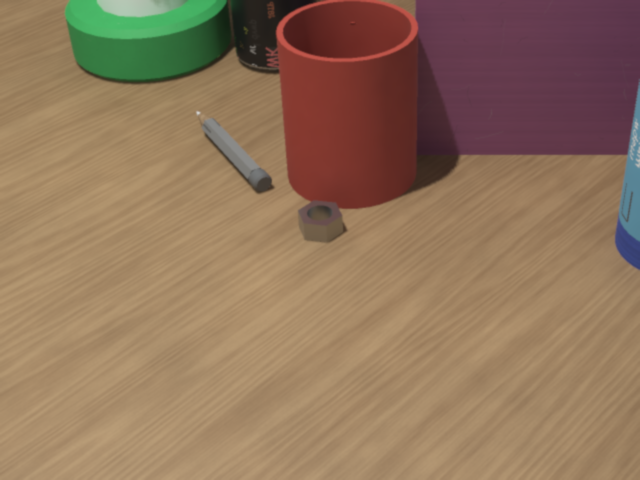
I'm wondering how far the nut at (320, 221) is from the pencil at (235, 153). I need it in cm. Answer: 7.8 cm
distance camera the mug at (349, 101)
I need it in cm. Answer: 47.6 cm
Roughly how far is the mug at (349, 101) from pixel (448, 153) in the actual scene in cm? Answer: 9.2 cm
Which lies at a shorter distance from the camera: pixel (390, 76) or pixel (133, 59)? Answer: Pixel (390, 76)
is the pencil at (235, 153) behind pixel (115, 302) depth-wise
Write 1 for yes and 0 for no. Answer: 1
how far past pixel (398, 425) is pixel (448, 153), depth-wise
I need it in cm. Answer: 15.0 cm
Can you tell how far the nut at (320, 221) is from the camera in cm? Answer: 48.9 cm
